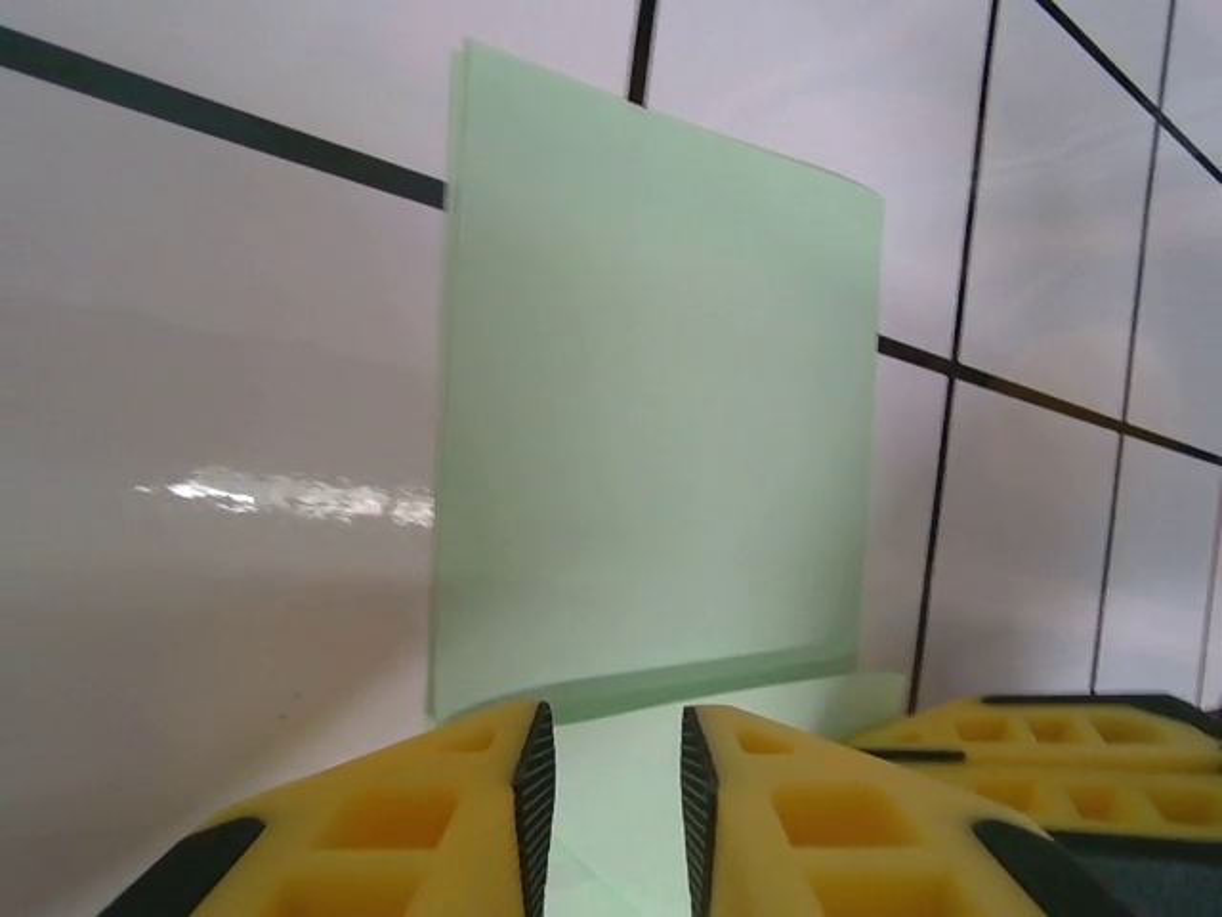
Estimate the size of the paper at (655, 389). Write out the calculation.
Real span ≈ 9.9 cm
Edge pixels: (641, 707), (668, 117)
Apparent span = √((668 − 641)² + (707 − 117)²) = 591 px
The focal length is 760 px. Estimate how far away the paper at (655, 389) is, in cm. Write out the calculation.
Distance from the camera = focal length × real span / apparent span = 760 × 9.9 / 591 = 12.7 cm
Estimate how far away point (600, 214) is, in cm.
11.8
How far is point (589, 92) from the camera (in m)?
0.12
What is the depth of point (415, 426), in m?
0.10
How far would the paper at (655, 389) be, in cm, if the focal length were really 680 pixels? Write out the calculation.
Distance from the camera = focal length × real span / apparent span = 680 × 9.9 / 591 = 11.4 cm
